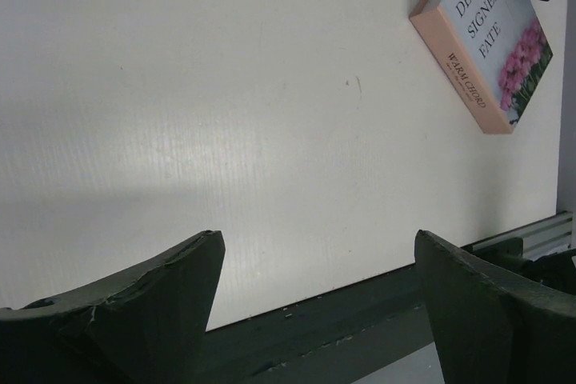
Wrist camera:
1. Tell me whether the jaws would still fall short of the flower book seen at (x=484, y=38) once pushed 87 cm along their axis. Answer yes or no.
No.
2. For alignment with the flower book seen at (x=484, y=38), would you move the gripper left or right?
Right.
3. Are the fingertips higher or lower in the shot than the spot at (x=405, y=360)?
Higher.
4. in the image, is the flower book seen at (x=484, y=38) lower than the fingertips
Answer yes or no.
No.
